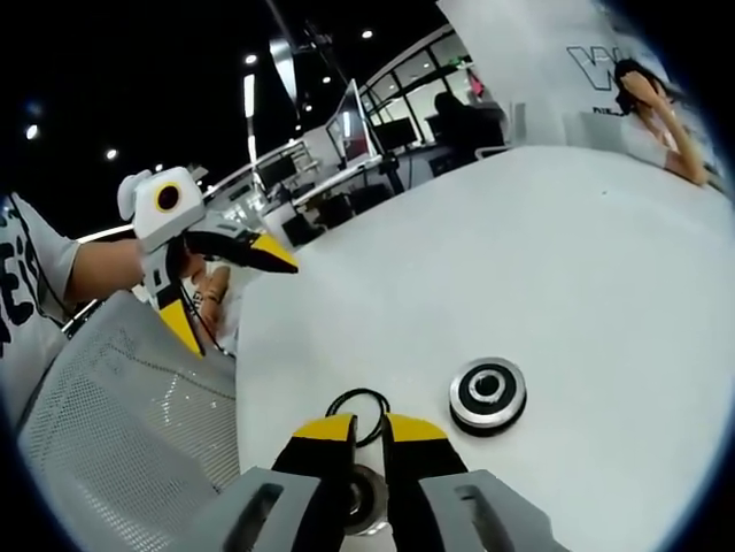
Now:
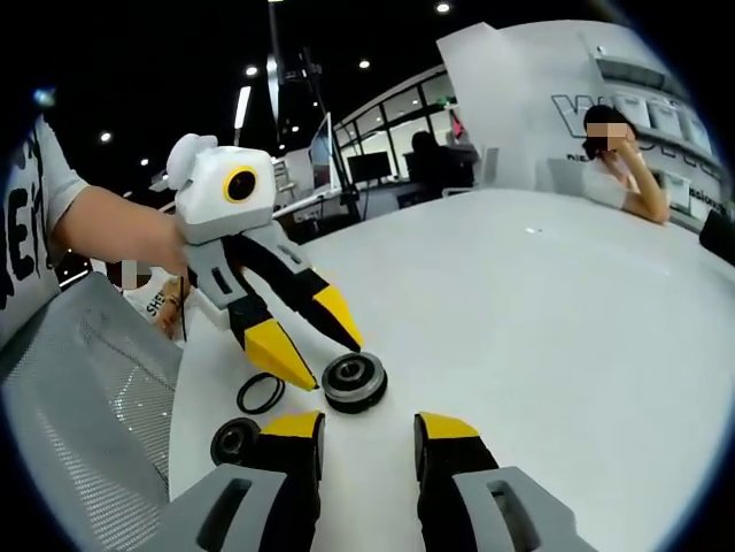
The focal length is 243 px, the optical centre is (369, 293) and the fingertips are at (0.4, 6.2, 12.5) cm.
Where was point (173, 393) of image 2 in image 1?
[234, 403]
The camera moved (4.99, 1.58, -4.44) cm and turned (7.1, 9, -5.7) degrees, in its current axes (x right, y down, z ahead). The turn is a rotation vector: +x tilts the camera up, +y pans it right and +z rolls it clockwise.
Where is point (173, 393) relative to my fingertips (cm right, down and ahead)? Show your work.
Match in image 1: (234, 403)
Lens distortion: too large to triangulate
Depth by eye ≈ 20.0 cm
Right of the camera ≈ -23.2 cm
Down from the camera ≈ 11.9 cm
Offset = (right, down, depth) - fingertips = (-23.2, 11.9, 20.0) - (0.4, 6.2, 12.5) = (-23.6, 5.7, 7.5) cm
Would the fingertips close on that exact spot? no
